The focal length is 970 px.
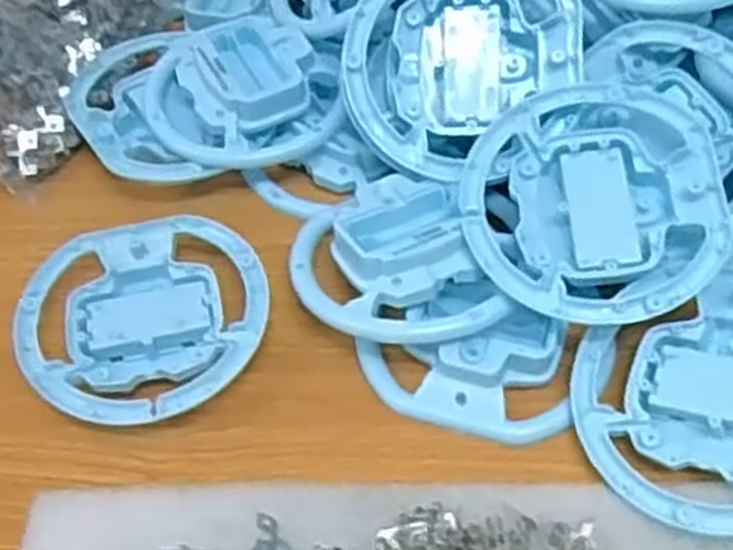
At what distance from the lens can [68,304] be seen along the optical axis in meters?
0.414

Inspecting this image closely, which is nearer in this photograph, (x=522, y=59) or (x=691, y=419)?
(x=691, y=419)

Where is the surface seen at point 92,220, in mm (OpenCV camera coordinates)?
(-135, -27, 473)

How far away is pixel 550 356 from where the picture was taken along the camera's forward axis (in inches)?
15.27

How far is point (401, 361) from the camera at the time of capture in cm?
40.5

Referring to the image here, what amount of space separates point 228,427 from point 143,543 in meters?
0.060

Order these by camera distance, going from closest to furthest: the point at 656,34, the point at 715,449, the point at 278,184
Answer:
1. the point at 715,449
2. the point at 656,34
3. the point at 278,184

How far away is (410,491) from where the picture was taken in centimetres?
36.8

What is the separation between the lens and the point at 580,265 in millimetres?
389

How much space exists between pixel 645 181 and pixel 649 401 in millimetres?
94

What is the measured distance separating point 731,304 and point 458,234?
108 mm

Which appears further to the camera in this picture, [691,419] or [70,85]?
[70,85]

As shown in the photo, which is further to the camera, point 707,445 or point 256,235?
point 256,235

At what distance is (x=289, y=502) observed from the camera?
36.6 cm

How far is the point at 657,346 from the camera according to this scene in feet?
1.262

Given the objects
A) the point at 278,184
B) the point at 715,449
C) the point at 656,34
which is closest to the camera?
the point at 715,449

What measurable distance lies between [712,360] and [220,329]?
0.195m

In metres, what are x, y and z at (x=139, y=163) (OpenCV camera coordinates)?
(-0.109, -0.053, 0.460)

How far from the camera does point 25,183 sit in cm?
47.9

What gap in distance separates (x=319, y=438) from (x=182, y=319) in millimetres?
80

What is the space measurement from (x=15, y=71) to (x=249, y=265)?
0.168m

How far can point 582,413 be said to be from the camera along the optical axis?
14.88 inches

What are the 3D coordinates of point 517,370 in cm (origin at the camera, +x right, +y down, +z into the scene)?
(6.0, 3.8, 39.1)
